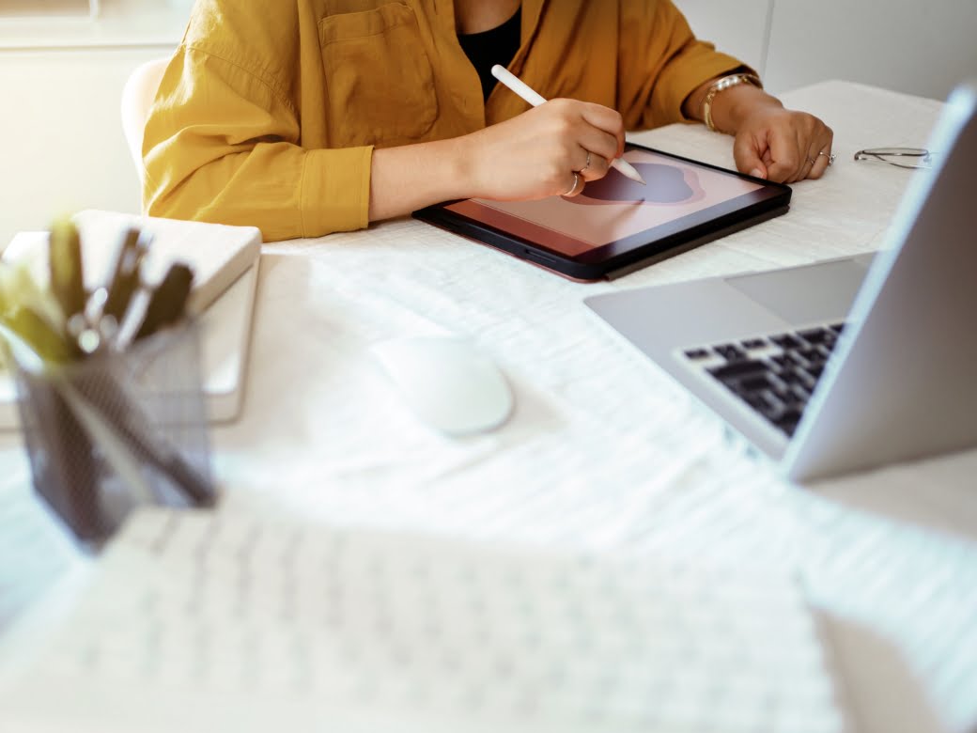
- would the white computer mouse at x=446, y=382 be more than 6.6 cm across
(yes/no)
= no
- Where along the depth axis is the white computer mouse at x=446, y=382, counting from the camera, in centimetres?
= 70.4
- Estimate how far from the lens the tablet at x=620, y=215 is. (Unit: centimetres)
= 93.0
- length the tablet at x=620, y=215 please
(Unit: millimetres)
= 268
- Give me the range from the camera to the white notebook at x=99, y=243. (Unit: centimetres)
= 80.0
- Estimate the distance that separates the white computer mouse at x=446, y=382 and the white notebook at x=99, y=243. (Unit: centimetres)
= 24.5
